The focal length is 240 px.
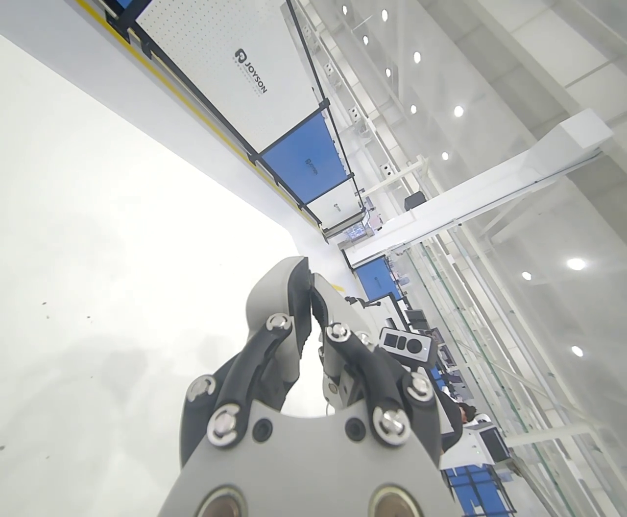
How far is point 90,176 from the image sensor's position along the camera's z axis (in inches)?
9.40

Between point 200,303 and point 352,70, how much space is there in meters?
6.746

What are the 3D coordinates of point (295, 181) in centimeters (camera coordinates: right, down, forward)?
(-19.2, -112.1, 269.1)

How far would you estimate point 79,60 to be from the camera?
964 mm

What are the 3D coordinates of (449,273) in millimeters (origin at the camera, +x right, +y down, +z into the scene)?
(3063, -9, 4883)

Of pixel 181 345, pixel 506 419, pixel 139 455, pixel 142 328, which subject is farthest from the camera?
pixel 506 419

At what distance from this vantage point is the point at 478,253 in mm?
4217

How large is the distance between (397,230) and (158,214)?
3.462 m

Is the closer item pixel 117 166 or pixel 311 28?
pixel 117 166

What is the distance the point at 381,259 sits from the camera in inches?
160.04

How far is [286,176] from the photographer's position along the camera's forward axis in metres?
2.582

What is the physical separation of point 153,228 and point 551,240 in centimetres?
443.2

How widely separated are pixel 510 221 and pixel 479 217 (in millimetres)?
500

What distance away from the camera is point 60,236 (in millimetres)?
192

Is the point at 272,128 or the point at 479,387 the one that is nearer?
the point at 272,128

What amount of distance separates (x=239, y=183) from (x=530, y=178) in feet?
10.488

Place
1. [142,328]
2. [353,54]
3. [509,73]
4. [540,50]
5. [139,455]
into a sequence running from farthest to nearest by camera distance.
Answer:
[353,54] → [509,73] → [540,50] → [142,328] → [139,455]

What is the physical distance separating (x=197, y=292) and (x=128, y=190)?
0.152m

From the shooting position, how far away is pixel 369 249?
3598mm

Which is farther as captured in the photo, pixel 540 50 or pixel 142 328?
pixel 540 50

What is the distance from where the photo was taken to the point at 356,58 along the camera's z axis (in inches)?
195.20

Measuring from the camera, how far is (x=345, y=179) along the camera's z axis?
2848 mm

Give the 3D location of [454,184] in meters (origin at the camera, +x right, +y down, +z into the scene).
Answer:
(2.703, -1.690, 4.151)
